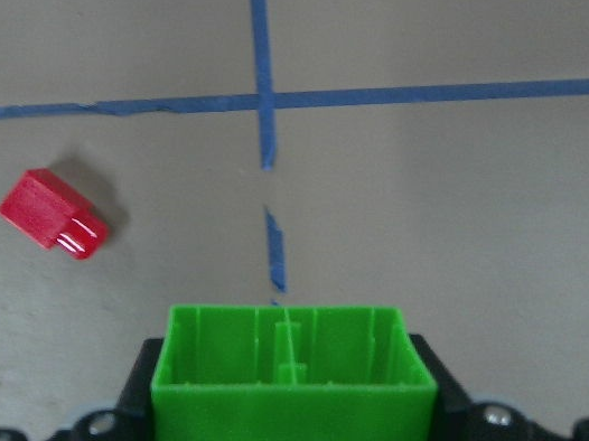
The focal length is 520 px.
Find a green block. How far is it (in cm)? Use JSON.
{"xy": [244, 373], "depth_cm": 15.1}
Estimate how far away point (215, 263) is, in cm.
32.7
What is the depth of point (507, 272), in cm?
32.9
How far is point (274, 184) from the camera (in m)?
0.326
